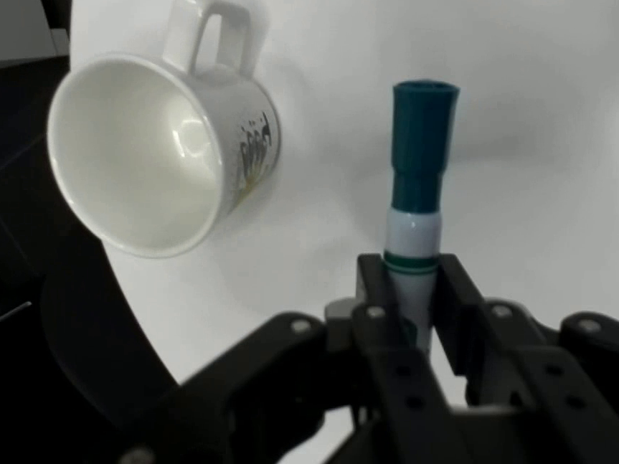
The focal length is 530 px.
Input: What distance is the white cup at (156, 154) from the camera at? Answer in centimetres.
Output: 30.0 cm
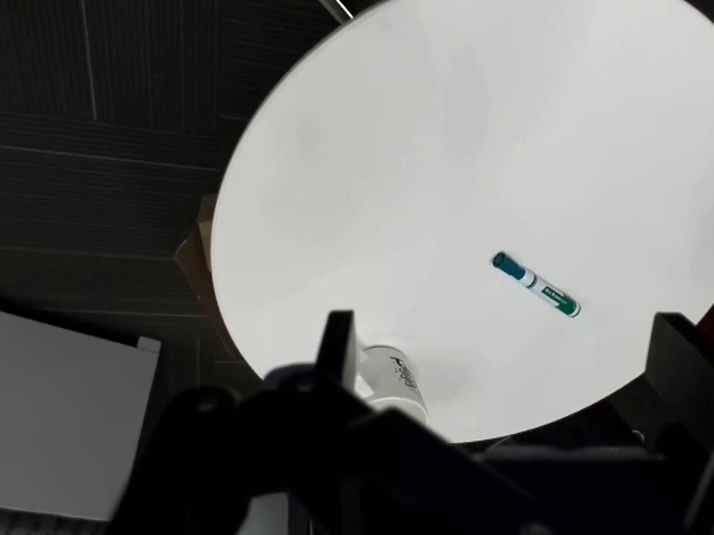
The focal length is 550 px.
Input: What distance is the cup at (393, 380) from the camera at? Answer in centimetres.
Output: 58.0 cm
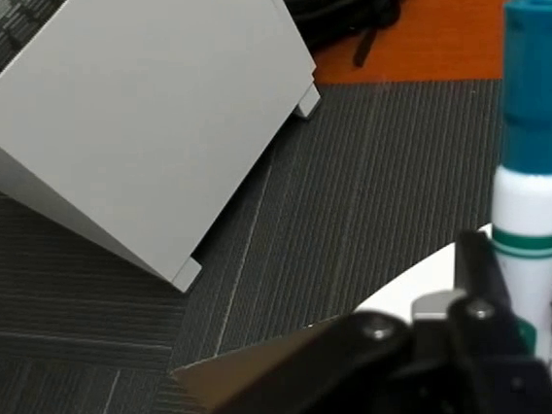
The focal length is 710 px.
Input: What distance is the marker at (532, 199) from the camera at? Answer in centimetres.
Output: 14.5 cm
